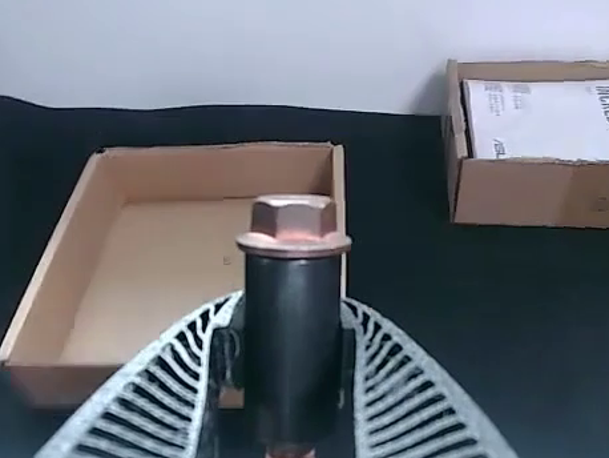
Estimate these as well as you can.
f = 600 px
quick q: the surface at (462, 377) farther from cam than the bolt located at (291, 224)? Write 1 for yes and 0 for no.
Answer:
1
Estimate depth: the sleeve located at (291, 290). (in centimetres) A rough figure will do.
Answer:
11 centimetres
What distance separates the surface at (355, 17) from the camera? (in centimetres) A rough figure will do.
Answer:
40 centimetres
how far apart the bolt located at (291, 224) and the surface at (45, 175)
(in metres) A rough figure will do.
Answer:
0.35 metres
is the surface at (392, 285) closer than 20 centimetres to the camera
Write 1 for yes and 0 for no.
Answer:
0
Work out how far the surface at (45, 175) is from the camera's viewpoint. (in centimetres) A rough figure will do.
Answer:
41 centimetres
